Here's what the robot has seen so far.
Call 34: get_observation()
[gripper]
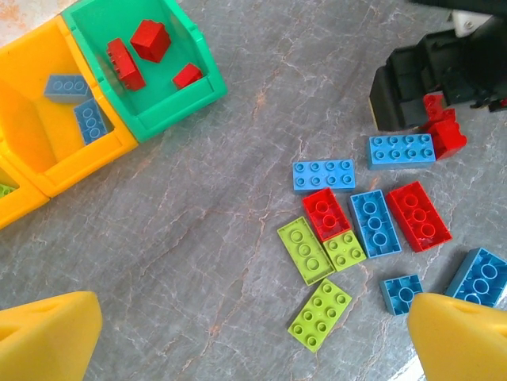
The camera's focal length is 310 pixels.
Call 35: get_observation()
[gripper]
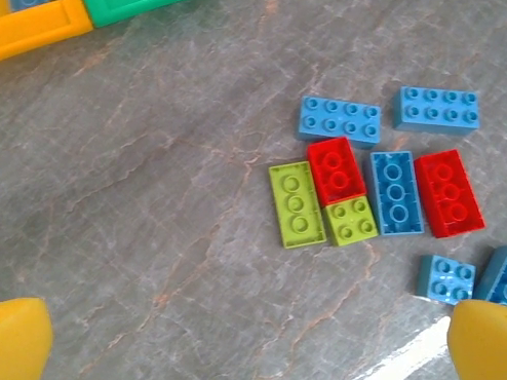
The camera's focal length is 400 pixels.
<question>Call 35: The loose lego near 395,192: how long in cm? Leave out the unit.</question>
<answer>6.4</answer>
